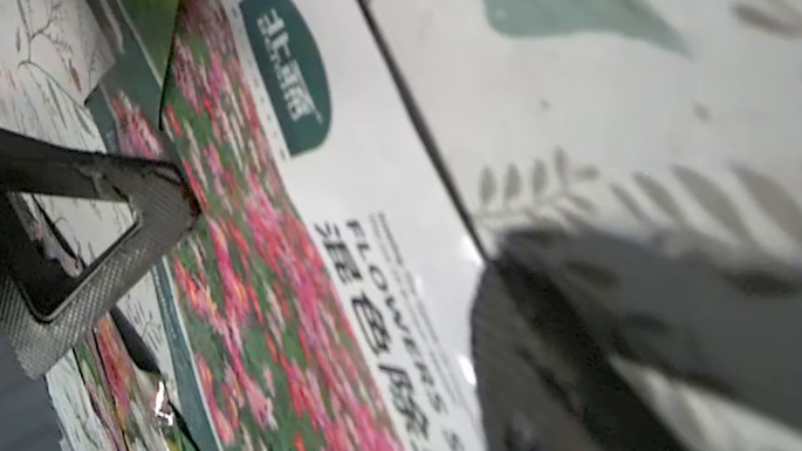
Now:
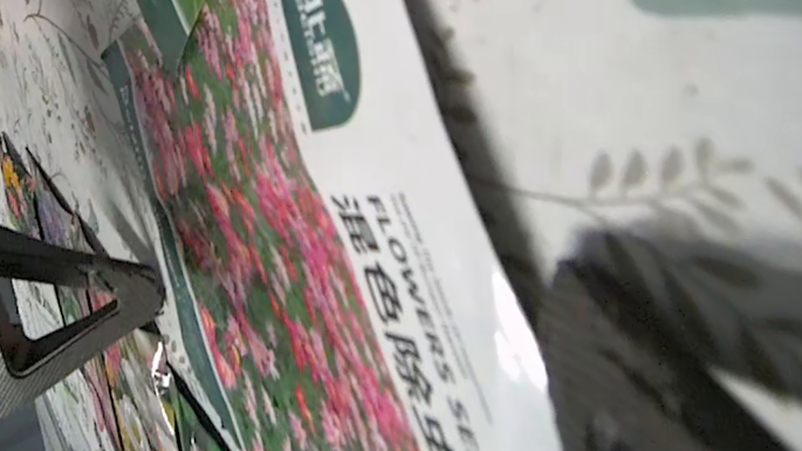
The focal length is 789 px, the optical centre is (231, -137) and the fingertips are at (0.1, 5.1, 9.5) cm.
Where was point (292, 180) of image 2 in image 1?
[277, 210]
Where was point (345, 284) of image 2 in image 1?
[335, 318]
